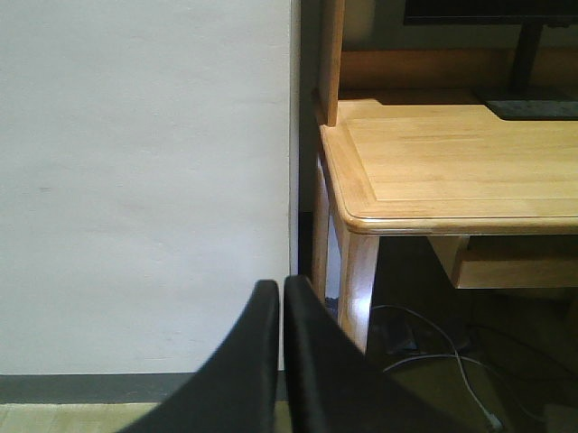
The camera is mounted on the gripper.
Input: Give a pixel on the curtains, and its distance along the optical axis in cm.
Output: Not visible
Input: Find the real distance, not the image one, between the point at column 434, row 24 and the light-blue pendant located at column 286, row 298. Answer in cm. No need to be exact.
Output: Not in frame
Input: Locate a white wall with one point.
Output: column 135, row 180
